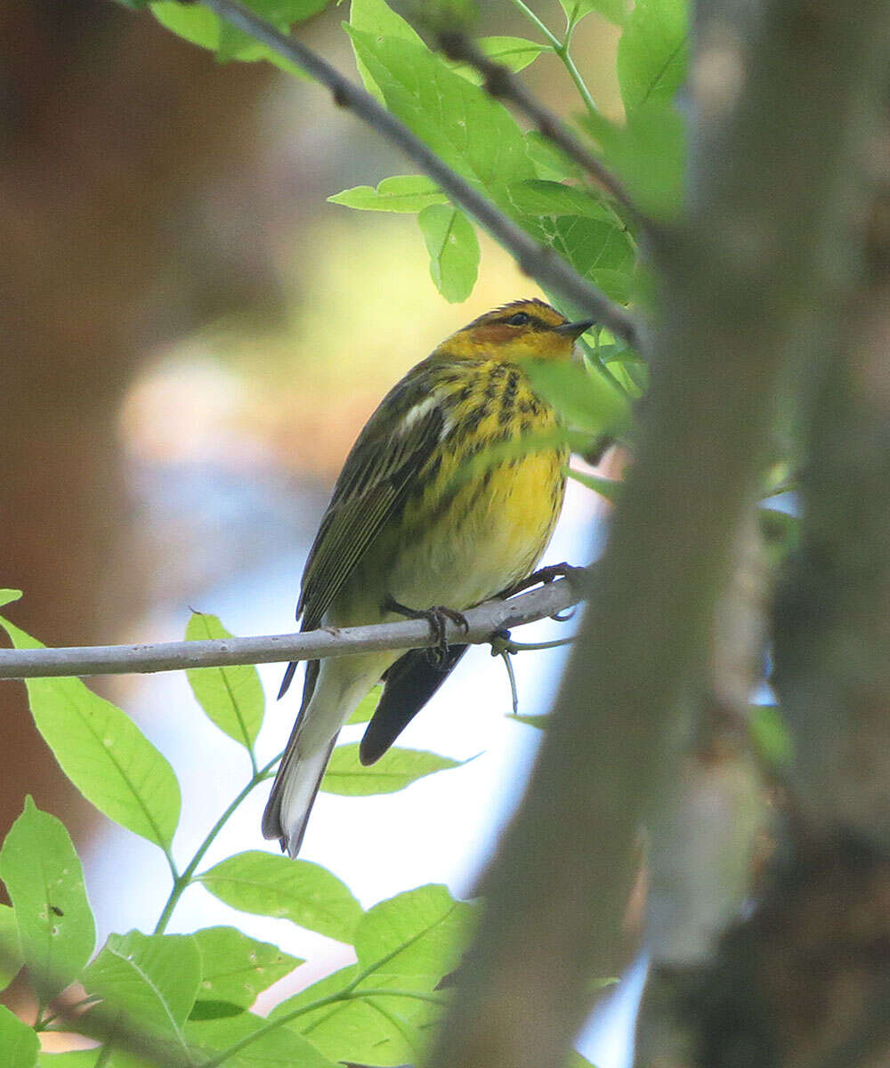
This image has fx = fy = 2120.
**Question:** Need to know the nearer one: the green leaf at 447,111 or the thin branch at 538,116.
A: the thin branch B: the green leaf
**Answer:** A

